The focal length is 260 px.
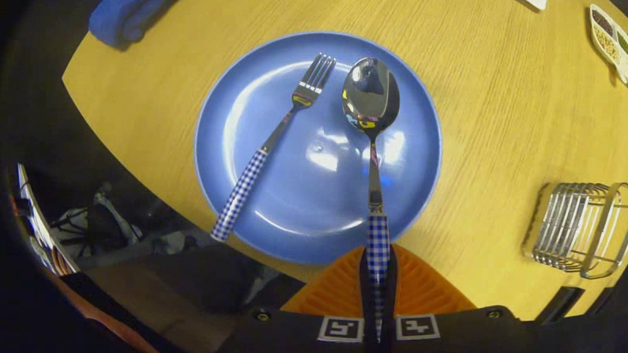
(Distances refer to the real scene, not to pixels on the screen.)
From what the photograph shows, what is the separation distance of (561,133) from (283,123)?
11.67 inches

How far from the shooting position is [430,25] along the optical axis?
208mm

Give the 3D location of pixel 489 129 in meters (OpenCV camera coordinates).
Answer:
(0.166, -0.049, 0.202)

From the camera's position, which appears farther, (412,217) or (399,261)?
(412,217)

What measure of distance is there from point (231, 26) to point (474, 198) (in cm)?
33.7

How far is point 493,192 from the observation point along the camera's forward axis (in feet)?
0.671

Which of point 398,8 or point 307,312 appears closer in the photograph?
point 307,312

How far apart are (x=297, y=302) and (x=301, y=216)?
5.17 inches

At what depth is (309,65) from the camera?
215 millimetres

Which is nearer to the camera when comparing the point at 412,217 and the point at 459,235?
the point at 412,217

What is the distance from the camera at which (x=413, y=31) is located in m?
0.212

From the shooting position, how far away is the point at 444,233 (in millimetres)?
216

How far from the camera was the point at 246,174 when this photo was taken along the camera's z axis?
0.208 m

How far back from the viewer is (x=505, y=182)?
7.94 inches

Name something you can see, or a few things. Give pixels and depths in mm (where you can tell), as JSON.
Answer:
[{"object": "blue plate", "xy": [239, 127], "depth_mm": 227}, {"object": "small divided dish", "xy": [613, 45]}, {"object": "wire cutlery holder", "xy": [584, 228]}, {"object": "spoon", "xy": [371, 112], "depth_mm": 163}, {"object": "fork", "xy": [248, 181], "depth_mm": 208}]

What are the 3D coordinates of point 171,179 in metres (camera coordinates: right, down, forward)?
(-0.160, 0.009, 0.257)

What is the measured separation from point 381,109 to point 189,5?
330 mm

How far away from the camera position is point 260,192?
227 mm
